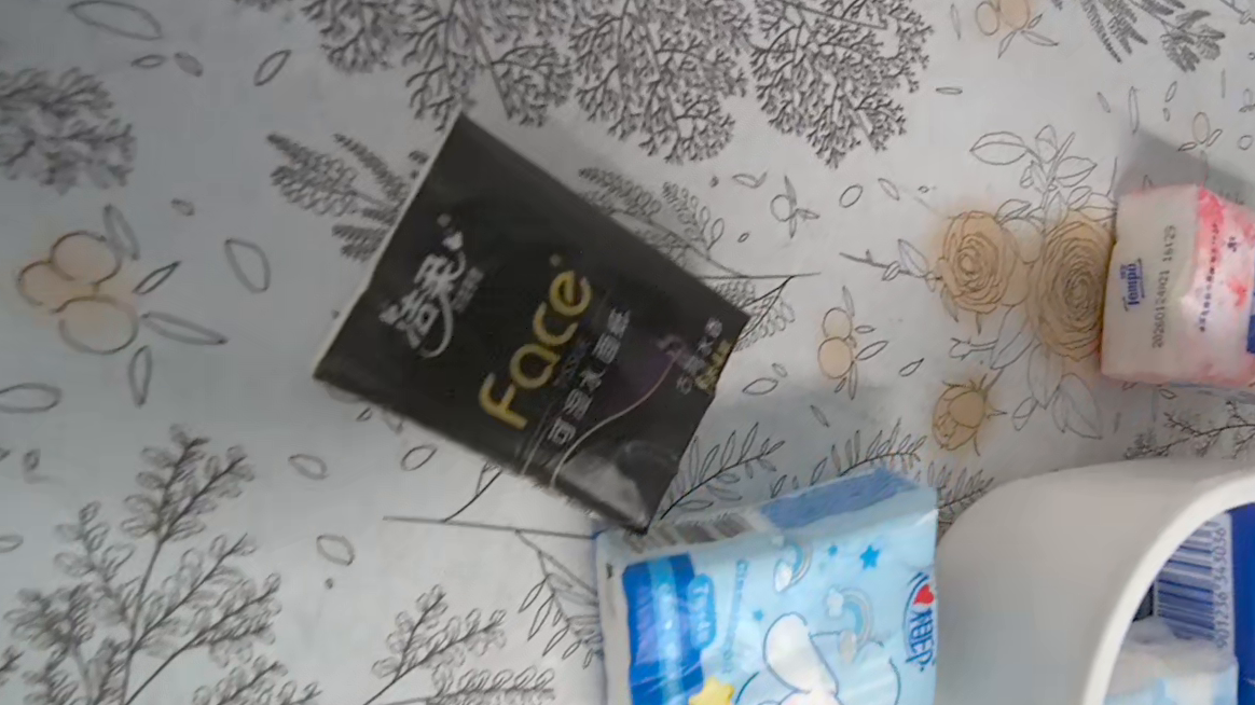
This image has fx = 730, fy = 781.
Question: Would the lens need a longer focus distance for the pink-white packet at (1210, 303) than for the black packet at (525, 327)?
Answer: Yes.

Question: Where would you grab the pink-white packet at (1210, 303), its left or right side, to pull it out toward the nearest side edge of the image?
Answer: Right.

Question: Swiping on a touchscreen showing this image from the black packet at (525, 327) straight over to the pink-white packet at (1210, 303), would the swipe go right or left?
Answer: Right.

Question: If you flipped this picture across its vertical axis, on which side of the light blue packet at (760, 639) would the black packet at (525, 327) be: right or left?
Answer: Right.

Question: If the photo is rotated 90 degrees clockwise, which ends up farther right: the pink-white packet at (1210, 303) or the light blue packet at (760, 639)?
Answer: The pink-white packet.

